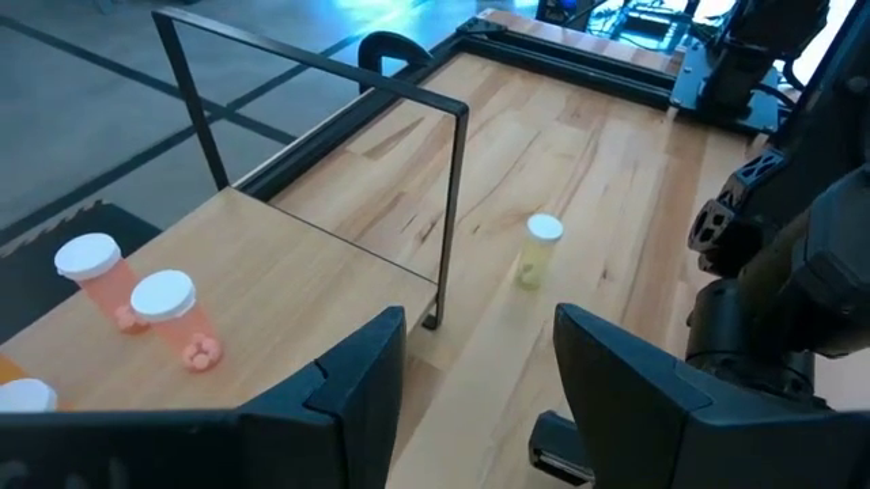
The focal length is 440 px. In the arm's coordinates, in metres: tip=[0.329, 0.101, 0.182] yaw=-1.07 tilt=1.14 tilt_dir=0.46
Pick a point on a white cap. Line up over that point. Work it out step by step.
White cap: pixel (89, 256)
Where the gripper would land: below the picture
Gap right in the picture ≈ -0.182 m
Gap up in the picture ≈ 0.089 m
Picture right, in the arm's axes = (cos(yaw), sin(yaw)) = (cos(-1.07), sin(-1.07)) = (0.480, -0.877)
Picture up, in the arm's axes = (-sin(yaw), cos(yaw)) = (0.877, 0.480)
Move = gap right * picture right + gap up * picture up = -0.182 * (0.480, -0.877) + 0.089 * (0.877, 0.480) = (-0.009, 0.202) m
Goal = tip + move = (0.329, 0.101) + (-0.009, 0.202) = (0.320, 0.303) m
Length of the move = sqrt((-0.009)^2 + 0.202^2) = 0.202 m
Lined up already (within 0.02 m)? 0.202 >= 0.02, so no
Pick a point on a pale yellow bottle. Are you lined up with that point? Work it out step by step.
Pale yellow bottle: pixel (545, 226)
Where the gripper would land: below the picture
Gap right in the picture ≈ 0.078 m
Gap up in the picture ≈ 0.177 m
Picture right, in the arm's axes = (cos(yaw), sin(yaw)) = (cos(-1.07), sin(-1.07)) = (0.480, -0.877)
Picture up, in the arm's axes = (-sin(yaw), cos(yaw)) = (0.877, 0.480)
Move = gap right * picture right + gap up * picture up = 0.078 * (0.480, -0.877) + 0.177 * (0.877, 0.480) = (0.193, 0.017) m
Goal = tip + move = (0.329, 0.101) + (0.193, 0.017) = (0.522, 0.118) m
Length of the move = sqrt(0.193^2 + 0.017^2) = 0.194 m
Lined up (within 0.02 m)? 0.194 >= 0.02, so no
